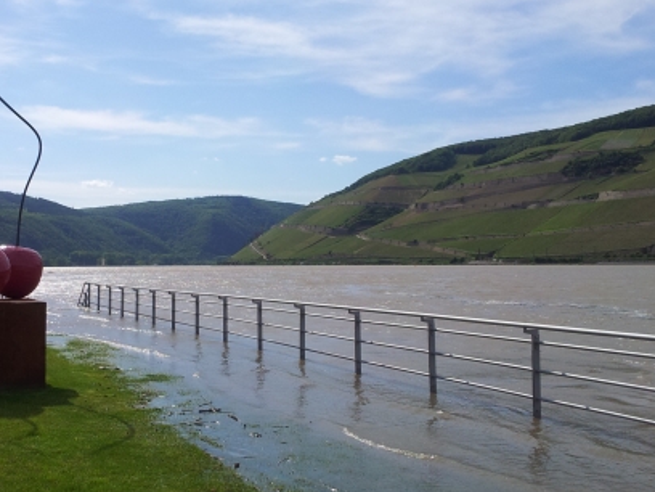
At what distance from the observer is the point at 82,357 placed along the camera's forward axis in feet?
43.3

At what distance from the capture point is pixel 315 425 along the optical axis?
8389 millimetres

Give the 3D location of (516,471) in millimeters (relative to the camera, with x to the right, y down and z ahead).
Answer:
(1497, 1803, 6770)

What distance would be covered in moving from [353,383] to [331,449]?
413cm

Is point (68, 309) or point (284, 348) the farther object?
point (68, 309)

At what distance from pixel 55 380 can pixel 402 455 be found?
4.89 metres

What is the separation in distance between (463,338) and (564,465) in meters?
12.4

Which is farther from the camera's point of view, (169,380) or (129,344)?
(129,344)

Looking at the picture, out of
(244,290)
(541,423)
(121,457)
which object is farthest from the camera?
(244,290)

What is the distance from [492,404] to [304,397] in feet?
7.33

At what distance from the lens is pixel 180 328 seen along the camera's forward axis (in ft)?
66.5

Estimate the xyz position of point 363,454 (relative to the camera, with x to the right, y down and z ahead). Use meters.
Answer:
(0.30, 1.78, 7.13)

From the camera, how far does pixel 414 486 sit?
6.12 metres

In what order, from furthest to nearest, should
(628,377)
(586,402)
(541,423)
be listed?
(628,377)
(586,402)
(541,423)

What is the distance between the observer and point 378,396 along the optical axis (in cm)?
1033

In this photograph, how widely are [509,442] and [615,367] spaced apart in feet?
25.3

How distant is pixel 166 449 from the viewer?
6536mm

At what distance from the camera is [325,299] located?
4024cm

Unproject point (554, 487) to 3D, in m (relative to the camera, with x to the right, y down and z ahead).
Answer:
(1.68, 1.79, 6.32)

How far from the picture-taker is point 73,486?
5275mm

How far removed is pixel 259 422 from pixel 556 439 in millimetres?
2885

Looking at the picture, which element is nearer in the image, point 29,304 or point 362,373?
point 29,304

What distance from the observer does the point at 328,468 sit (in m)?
6.50
